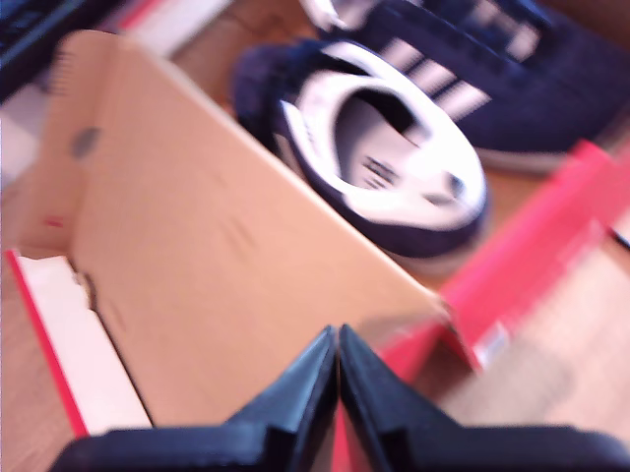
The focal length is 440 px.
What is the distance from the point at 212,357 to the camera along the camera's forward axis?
0.253 m

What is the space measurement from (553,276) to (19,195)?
21.54 inches

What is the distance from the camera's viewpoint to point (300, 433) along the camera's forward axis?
7.8 centimetres

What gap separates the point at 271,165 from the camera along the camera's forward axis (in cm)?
22.0

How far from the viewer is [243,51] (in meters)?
0.414

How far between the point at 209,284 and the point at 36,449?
21.3 centimetres

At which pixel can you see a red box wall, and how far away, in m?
(532, 266), 0.187 m

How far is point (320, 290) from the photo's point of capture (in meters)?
0.193

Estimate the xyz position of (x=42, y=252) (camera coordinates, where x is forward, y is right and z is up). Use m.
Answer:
(0.402, -0.254, -0.006)

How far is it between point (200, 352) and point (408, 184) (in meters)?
0.153

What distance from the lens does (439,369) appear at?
25.8 cm

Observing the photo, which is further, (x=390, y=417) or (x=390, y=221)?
(x=390, y=221)

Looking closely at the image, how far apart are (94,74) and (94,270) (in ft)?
0.523

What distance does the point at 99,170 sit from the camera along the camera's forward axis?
37.8cm

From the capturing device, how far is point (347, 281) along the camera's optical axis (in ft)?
0.597

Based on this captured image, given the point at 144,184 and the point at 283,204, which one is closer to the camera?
the point at 283,204

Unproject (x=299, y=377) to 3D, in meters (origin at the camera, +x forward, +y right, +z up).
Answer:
(0.098, -0.006, -0.029)
